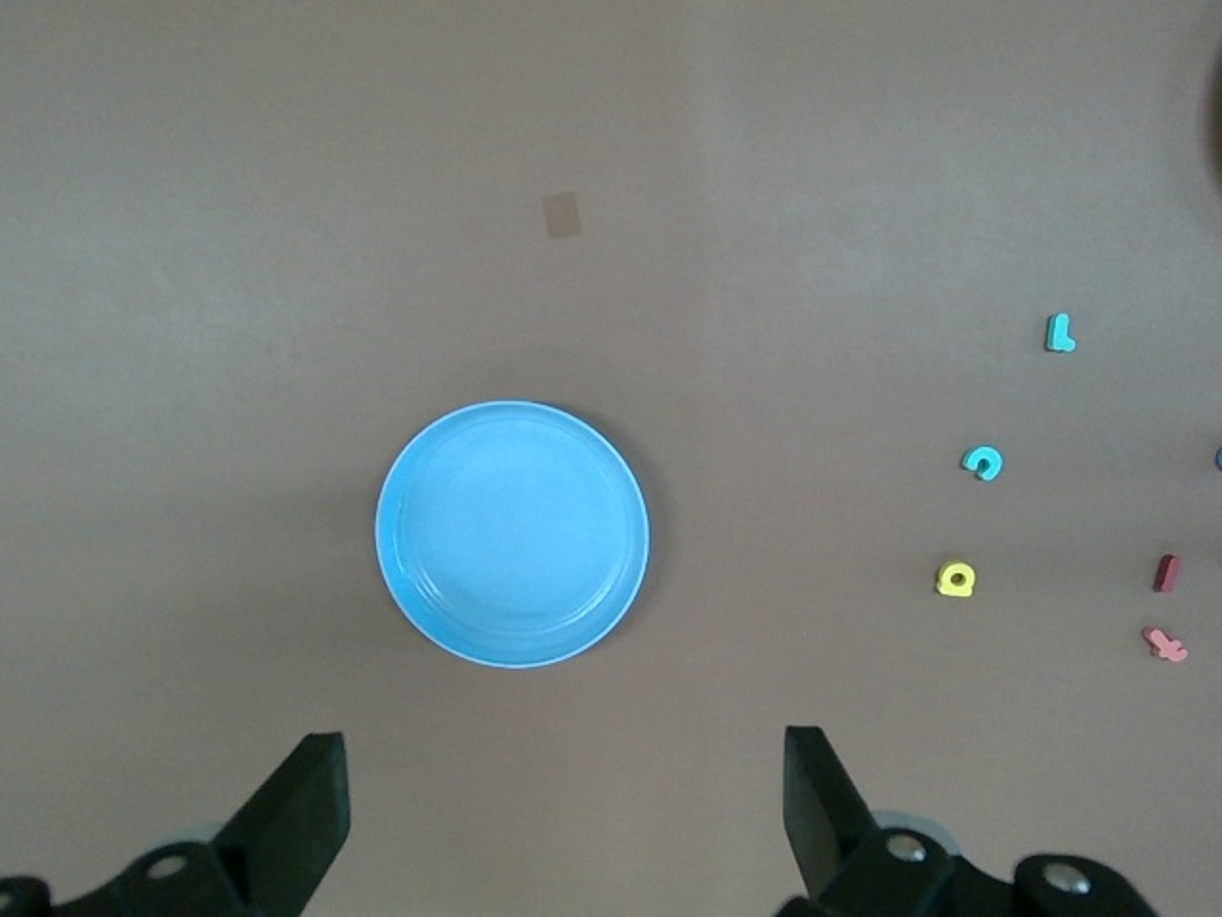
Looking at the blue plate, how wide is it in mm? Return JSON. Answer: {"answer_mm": 197}
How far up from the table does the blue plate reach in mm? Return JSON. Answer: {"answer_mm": 20}
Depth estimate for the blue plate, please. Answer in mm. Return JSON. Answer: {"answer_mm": 555}
